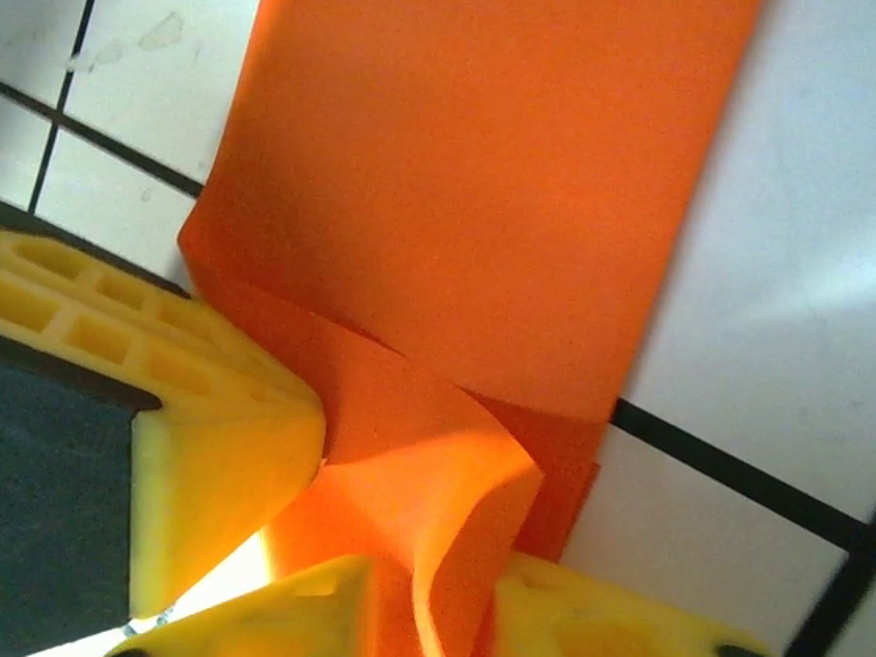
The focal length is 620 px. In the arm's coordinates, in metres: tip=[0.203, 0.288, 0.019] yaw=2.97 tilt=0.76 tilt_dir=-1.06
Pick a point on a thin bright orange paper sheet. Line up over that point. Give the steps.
Thin bright orange paper sheet: pixel (462, 153)
Going straight down, the gripper lands at: (429, 585)
Offset right in the picture ≈ 0.004 m
Offset up in the picture ≈ 0.068 m
Picture right, in the arm's axes = (cos(yaw), sin(yaw)) = (cos(2.97), sin(2.97)) = (-0.985, 0.171)
Picture up, in the arm's axes = (-sin(yaw), cos(yaw)) = (-0.171, -0.985)
Move = offset right × picture right + offset up × picture up = 0.004 × (-0.985, 0.171) + 0.068 × (-0.171, -0.985) = (-0.016, -0.066) m
Target = tip + move = (0.203, 0.288) + (-0.016, -0.066) = (0.187, 0.222) m
Distance to move = √((-0.016)² + (-0.066)²) = 0.068 m
Lined up before the move (within 0.02 m)? 0.068 ≥ 0.02, so no
